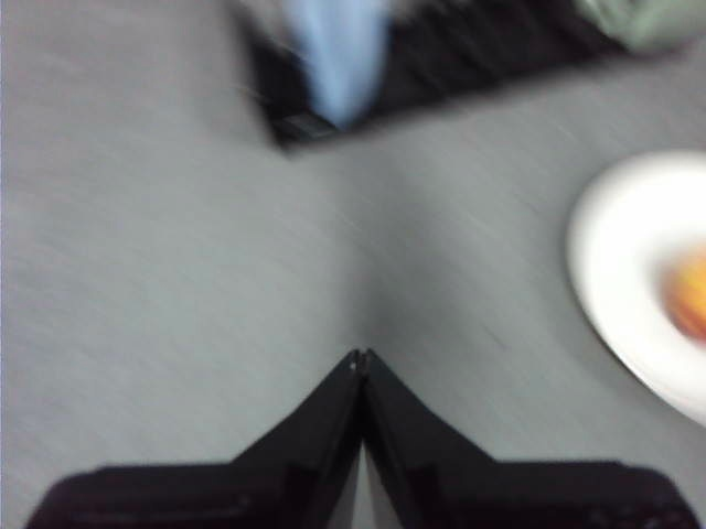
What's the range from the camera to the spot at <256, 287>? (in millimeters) About 436 mm.
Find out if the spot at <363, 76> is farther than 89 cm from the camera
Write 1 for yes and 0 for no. 0
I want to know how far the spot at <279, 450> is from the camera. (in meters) About 0.083 m.
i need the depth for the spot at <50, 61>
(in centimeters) About 60.1 cm.
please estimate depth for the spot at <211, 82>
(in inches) About 21.6 in.
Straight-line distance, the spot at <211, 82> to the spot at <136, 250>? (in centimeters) About 20.8 cm.
